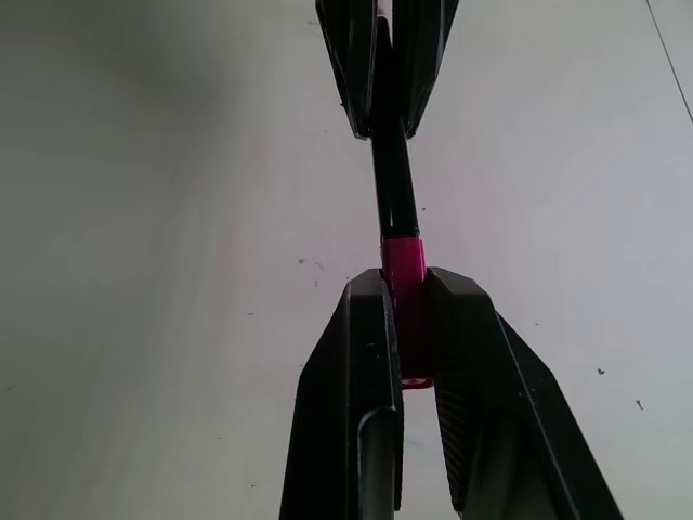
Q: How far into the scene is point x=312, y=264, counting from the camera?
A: about 6.2 inches
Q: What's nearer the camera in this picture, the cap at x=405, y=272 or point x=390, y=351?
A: point x=390, y=351
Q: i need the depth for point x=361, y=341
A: about 2.7 inches
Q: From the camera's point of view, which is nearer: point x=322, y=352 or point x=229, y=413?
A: point x=322, y=352
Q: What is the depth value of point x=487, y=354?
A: about 2.6 inches
